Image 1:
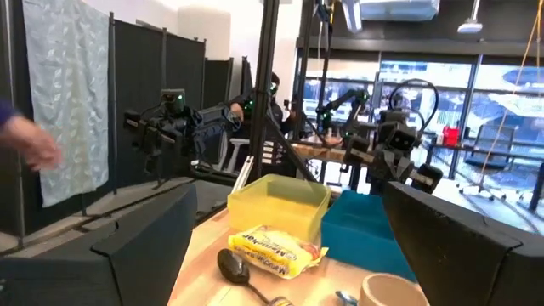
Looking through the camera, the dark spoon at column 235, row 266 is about 41 centimeters away.
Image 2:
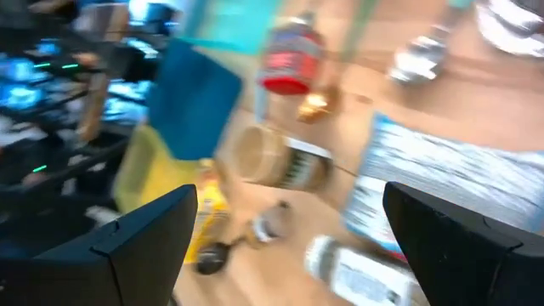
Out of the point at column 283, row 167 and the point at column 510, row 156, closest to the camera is the point at column 510, row 156.
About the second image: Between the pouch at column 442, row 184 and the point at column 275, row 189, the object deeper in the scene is the point at column 275, row 189.
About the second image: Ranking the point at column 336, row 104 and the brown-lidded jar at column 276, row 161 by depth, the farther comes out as the point at column 336, row 104.
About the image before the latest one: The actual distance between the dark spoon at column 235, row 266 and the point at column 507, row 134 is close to 494 centimeters.
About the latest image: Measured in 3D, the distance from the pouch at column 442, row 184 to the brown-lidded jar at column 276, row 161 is 13 centimeters.
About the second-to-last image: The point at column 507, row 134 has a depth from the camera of 392 centimeters.
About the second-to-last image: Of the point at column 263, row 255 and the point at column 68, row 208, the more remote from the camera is the point at column 68, row 208.
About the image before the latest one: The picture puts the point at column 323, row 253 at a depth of 48 centimeters.
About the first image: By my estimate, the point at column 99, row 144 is 254 centimeters from the camera.
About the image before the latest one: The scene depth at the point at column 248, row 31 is 440 centimeters.
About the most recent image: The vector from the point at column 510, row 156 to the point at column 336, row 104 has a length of 19 centimeters.
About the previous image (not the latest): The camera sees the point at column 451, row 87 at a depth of 417 centimeters.
